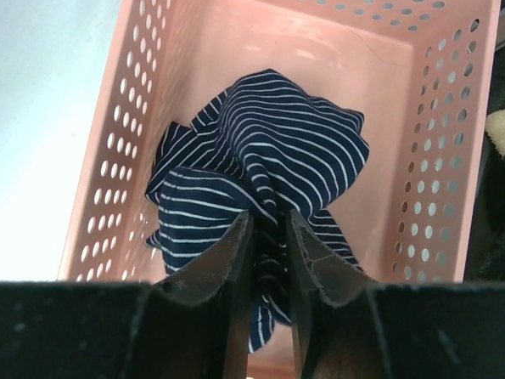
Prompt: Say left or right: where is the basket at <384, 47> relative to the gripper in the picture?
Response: Right

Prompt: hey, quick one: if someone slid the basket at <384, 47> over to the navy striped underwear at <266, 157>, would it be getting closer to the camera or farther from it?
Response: Closer

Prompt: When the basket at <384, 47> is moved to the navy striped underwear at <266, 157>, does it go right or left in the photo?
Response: Left

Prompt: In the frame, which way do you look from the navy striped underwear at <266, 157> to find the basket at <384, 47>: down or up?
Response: Up

